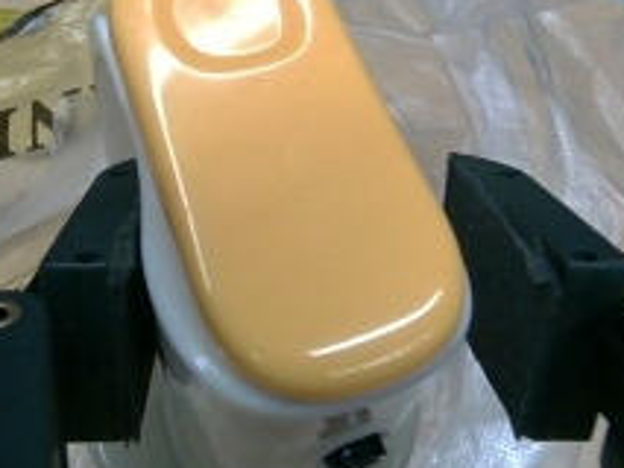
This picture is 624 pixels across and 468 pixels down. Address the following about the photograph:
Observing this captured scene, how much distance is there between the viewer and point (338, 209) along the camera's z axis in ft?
0.270

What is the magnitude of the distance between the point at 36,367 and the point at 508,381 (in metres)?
0.061

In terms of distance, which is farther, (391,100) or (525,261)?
(391,100)

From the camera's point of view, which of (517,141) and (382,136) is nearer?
(382,136)

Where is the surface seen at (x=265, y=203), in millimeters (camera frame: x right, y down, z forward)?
(-6, -4, 81)

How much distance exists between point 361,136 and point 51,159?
0.128 m

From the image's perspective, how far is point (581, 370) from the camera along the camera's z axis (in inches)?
3.31

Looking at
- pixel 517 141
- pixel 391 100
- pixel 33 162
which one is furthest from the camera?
pixel 391 100

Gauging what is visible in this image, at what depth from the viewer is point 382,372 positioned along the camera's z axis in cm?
7.5

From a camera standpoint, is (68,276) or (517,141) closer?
(68,276)

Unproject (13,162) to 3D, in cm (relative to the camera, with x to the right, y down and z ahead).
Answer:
(-8.6, -2.1, 17.5)

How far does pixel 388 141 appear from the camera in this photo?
0.089 meters

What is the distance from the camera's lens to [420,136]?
0.262 meters

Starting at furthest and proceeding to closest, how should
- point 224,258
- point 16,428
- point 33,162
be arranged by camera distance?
point 33,162
point 224,258
point 16,428

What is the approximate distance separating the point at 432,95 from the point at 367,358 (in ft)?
0.683

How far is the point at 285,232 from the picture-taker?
8.0 centimetres

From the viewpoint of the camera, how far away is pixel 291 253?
0.258 ft

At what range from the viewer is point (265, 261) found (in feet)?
0.255

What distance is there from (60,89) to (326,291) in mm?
133

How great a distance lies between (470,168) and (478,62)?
0.381 feet

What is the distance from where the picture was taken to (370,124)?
0.090 meters

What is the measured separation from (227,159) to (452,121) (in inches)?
7.59

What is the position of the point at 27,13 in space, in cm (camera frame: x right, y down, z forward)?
(-8.7, -6.8, 18.3)
